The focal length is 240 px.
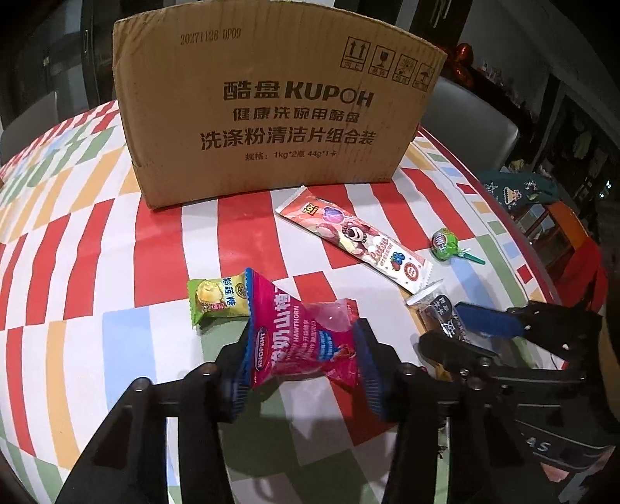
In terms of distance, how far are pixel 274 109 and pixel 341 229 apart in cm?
9.6

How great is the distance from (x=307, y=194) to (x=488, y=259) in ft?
0.669

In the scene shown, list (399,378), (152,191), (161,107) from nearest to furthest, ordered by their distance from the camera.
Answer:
(399,378)
(161,107)
(152,191)

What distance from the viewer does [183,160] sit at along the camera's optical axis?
0.136 m

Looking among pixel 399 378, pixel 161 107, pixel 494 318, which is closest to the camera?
pixel 399 378

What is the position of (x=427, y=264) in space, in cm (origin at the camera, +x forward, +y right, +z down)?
(17.6, 9.7, 0.1)

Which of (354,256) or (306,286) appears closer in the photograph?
(306,286)

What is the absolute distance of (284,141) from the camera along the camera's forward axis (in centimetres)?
15.3

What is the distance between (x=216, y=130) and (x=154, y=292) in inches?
4.35

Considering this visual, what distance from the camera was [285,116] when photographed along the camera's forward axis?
0.445 ft

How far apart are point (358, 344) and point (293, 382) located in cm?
4.3

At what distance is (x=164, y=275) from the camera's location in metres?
0.137

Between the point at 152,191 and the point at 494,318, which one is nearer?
the point at 494,318

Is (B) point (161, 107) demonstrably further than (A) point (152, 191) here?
No

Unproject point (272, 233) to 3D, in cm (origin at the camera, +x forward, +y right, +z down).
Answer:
(17.0, -2.5, -2.2)

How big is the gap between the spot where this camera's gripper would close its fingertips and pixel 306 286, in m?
0.029

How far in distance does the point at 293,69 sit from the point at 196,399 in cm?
16.7

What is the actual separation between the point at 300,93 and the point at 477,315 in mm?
192

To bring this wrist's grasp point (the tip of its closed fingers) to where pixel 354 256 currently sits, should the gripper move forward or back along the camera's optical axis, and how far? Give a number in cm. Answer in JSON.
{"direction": "forward", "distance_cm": 4.1}

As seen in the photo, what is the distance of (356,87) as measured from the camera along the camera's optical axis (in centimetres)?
12.7

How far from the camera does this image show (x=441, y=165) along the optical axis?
0.298m

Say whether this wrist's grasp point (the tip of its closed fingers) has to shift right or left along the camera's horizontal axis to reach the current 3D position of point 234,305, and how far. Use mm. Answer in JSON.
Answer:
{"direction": "left", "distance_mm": 39}

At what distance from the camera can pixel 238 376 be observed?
0.075 m

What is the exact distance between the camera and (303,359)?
0.331 feet

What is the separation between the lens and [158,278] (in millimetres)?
134

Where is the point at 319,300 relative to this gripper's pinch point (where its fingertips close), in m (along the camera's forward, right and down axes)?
(0.017, 0.008, -0.012)

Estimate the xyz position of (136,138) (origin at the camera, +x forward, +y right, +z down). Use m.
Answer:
(0.105, -0.106, -0.079)
